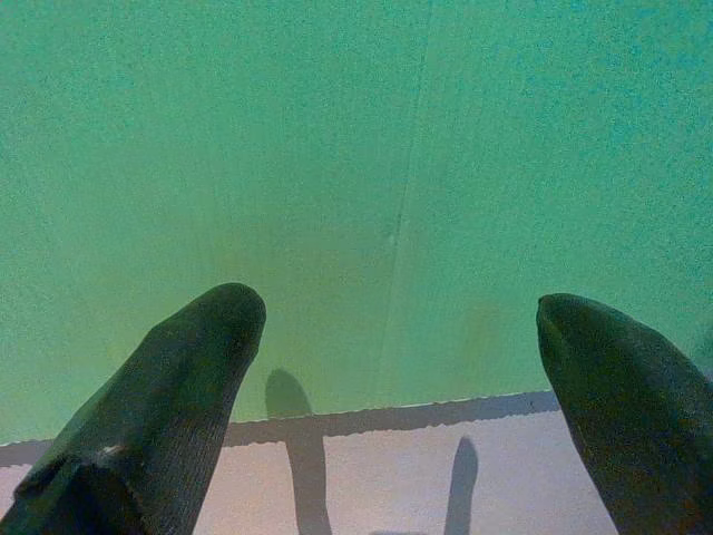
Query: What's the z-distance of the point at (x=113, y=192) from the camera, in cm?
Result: 12.7 cm or so.
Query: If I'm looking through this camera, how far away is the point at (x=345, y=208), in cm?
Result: 13.9 cm, roughly.
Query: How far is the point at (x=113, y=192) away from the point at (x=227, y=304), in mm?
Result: Somewhere around 63 mm.
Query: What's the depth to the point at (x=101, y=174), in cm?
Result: That's 12.4 cm.
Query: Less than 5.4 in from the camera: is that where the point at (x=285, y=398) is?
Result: no
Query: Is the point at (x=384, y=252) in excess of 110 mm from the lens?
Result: yes
